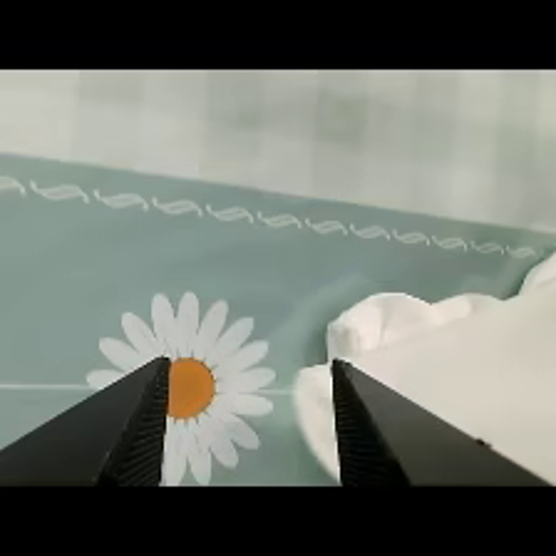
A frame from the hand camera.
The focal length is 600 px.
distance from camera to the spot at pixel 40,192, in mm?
339
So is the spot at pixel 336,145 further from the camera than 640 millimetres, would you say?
no
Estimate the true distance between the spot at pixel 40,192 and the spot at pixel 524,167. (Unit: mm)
364
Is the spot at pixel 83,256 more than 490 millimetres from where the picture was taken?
no
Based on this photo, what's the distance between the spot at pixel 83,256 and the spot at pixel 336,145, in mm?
186
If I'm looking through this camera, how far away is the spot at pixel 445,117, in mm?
446
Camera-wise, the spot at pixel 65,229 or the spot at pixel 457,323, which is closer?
spot at pixel 65,229
